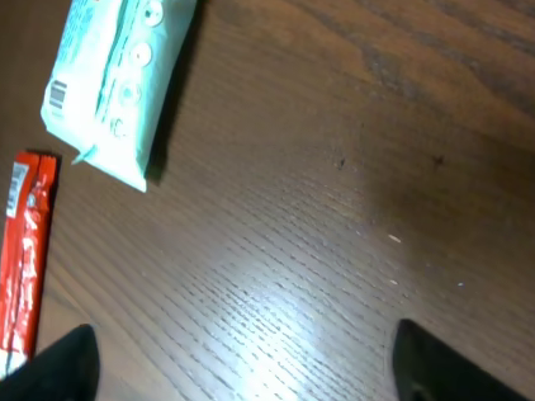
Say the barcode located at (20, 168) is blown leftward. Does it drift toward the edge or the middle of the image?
the edge
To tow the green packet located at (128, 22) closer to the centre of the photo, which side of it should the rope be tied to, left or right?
right
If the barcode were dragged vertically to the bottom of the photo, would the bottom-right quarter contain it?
no
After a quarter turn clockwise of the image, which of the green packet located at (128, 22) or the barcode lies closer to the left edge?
the barcode
